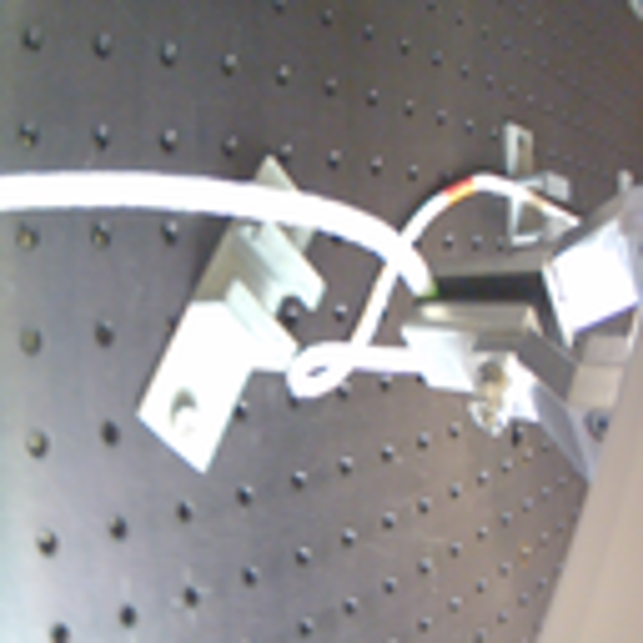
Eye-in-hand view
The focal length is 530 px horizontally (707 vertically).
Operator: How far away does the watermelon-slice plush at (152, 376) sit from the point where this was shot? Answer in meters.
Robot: Watermelon-slice plush not visible
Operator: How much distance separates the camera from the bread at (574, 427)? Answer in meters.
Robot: Not in frame
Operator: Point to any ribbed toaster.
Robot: Not found
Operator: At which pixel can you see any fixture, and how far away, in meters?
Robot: (223, 339), 0.183 m
